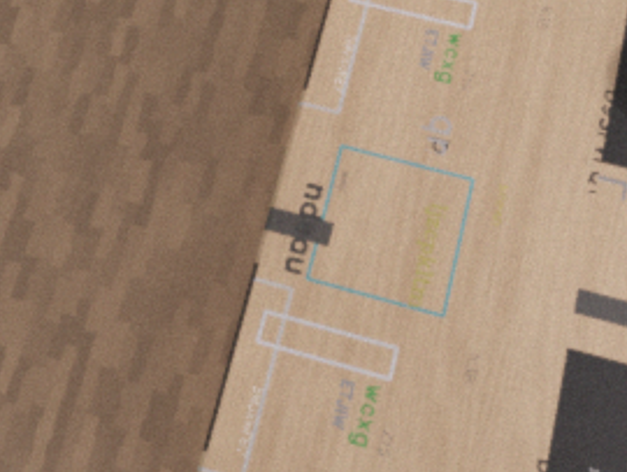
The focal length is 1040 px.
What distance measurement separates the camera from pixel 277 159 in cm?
138.9

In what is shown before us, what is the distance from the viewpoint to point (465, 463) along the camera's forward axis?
0.48 meters

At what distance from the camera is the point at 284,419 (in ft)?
1.57

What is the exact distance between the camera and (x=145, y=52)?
1415mm

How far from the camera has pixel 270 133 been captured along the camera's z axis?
139.7 centimetres

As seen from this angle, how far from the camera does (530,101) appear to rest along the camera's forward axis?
0.52 meters
